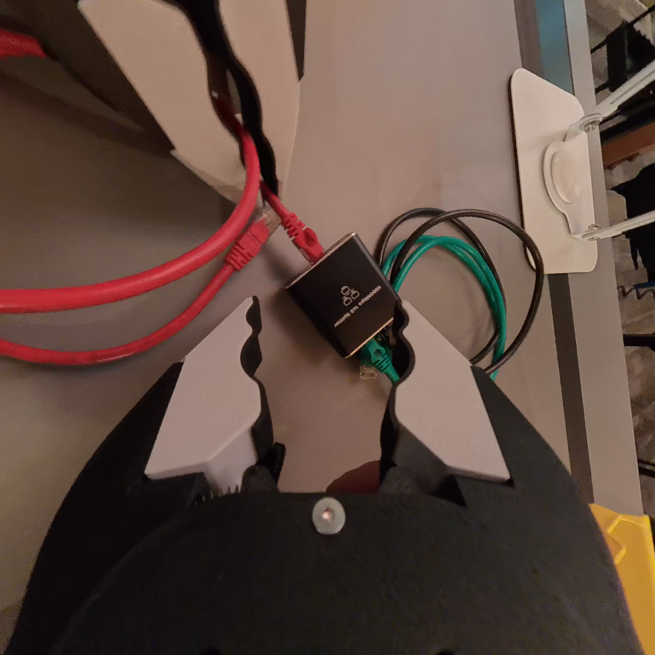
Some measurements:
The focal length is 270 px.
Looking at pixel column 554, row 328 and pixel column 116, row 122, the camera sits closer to pixel column 116, row 122.
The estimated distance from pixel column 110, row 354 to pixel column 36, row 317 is 0.037 meters.
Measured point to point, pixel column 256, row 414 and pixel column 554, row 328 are 0.384 meters apart.
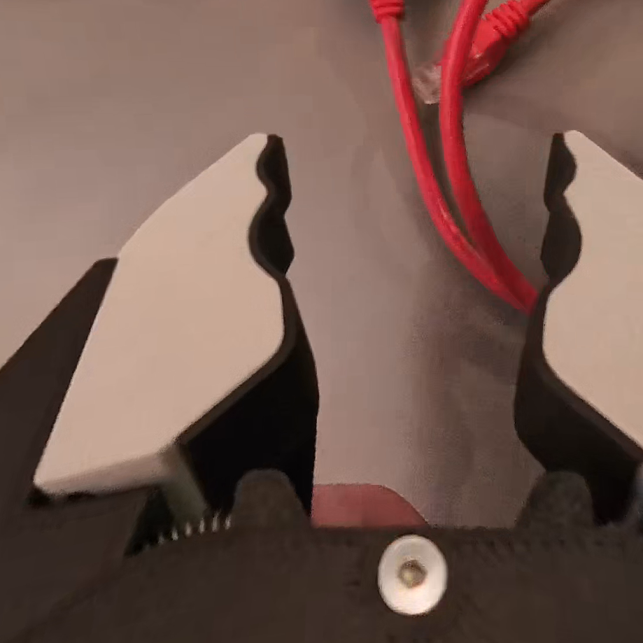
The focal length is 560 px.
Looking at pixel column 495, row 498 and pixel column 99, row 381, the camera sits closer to pixel column 99, row 381.
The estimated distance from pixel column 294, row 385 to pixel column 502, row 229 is 0.105 meters.
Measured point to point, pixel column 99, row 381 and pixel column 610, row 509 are 0.064 meters apart.
